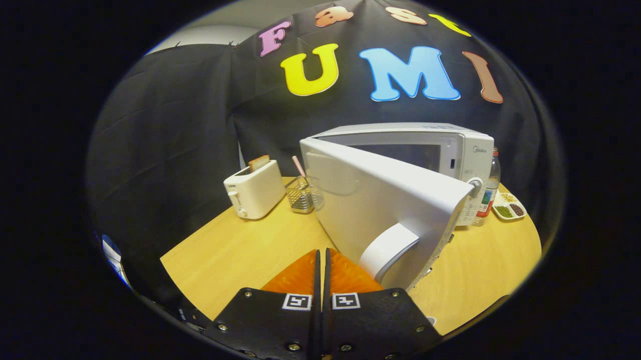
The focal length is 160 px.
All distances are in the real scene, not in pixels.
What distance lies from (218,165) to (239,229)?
57.5cm

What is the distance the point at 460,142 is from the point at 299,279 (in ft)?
1.039

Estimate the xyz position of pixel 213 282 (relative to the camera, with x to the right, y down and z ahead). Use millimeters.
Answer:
(-264, 259, 250)

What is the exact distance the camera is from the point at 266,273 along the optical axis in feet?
0.940

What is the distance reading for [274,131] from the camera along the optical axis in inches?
30.74

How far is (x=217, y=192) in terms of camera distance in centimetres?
81.8

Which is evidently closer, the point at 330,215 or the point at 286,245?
the point at 330,215

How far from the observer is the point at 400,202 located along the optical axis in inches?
4.39

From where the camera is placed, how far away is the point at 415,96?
0.446 meters

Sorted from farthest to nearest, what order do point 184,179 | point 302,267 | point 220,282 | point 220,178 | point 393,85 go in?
point 220,178, point 184,179, point 393,85, point 220,282, point 302,267

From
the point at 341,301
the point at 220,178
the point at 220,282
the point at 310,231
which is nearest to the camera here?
the point at 341,301

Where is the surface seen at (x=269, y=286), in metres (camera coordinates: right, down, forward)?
(-0.034, 0.071, 0.079)

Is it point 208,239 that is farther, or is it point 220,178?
point 220,178

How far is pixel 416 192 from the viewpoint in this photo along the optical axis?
0.312 ft

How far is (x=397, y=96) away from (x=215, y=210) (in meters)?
1.121

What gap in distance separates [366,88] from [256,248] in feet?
2.373

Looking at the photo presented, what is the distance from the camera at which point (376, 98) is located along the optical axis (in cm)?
52.0

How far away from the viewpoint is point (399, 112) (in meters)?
0.511

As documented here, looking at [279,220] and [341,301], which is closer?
[341,301]

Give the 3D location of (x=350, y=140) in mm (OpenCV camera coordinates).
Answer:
(52, -108, 317)

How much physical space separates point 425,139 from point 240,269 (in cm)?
50.1

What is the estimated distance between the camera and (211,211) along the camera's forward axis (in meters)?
0.784

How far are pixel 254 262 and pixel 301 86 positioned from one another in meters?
0.789
